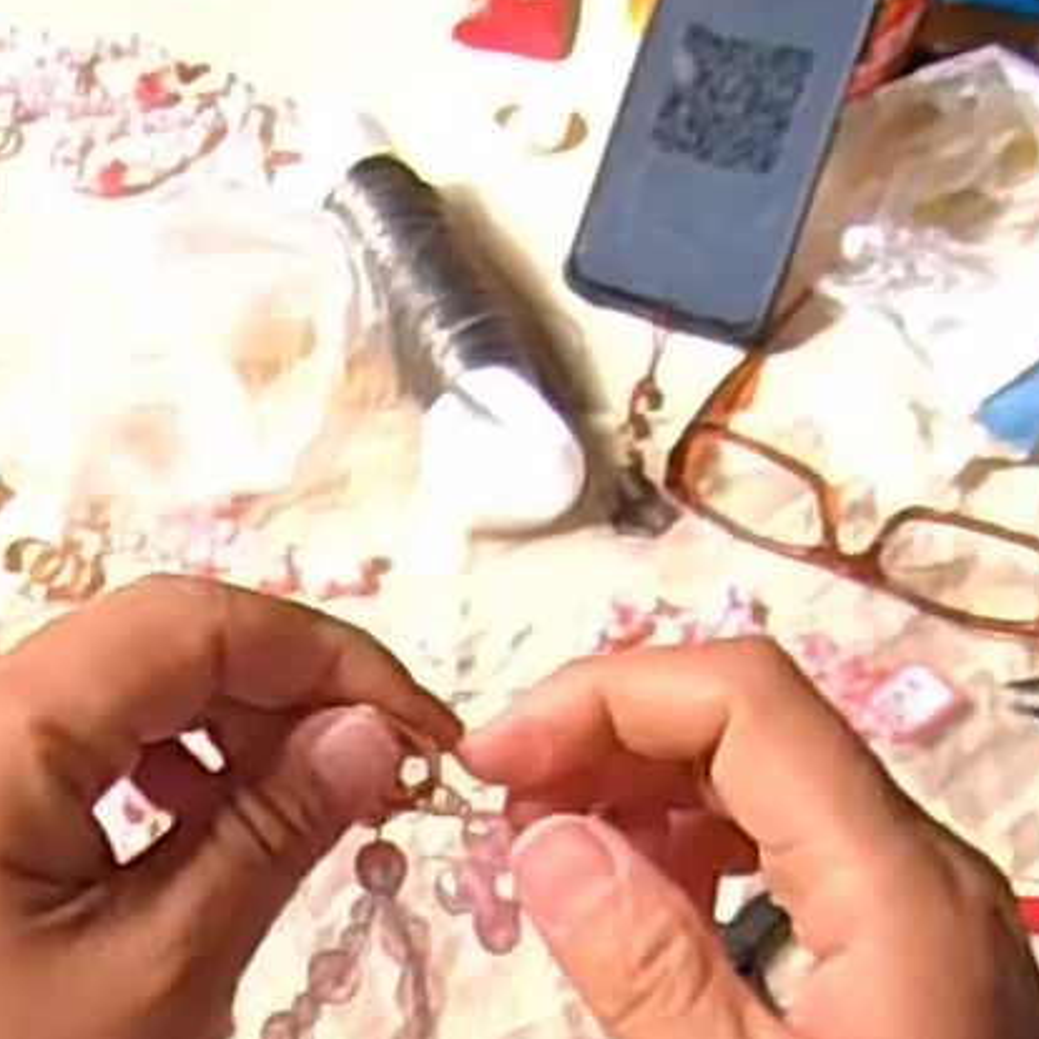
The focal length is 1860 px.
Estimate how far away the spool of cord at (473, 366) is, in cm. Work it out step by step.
Endpoints: (343, 172), (544, 530)
Physical size ≈ 13.8 cm
Size in the image = sqrt((544 - 343)^2 + (530 - 172)^2) = 411 px
Depth = focal length * physical size / size in the image = 1860 * 13.8 / 411 = 62.5 cm
